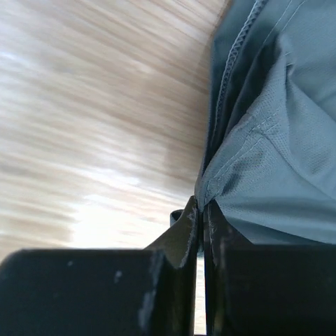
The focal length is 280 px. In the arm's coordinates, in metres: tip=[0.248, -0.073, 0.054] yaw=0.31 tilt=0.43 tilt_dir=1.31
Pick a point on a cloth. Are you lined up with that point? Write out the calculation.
Cloth: at (313, 140)
Where the gripper would land: (187, 164)
Offset right in the picture ≈ 0.089 m
Offset up in the picture ≈ 0.012 m
Picture right, in the arm's axes = (cos(yaw), sin(yaw)) = (cos(0.31), sin(0.31)) = (0.952, 0.305)
Picture up, in the arm's axes = (-sin(yaw), cos(yaw)) = (-0.305, 0.952)
Move = offset right × picture right + offset up × picture up = 0.089 × (0.952, 0.305) + 0.012 × (-0.305, 0.952) = (0.081, 0.039) m
Target = tip + move = (0.248, -0.073) + (0.081, 0.039) = (0.329, -0.034) m
Distance to move = √(0.081² + 0.039²) = 0.090 m
Lined up (within 0.02 m)? 0.090 ≥ 0.02, so no
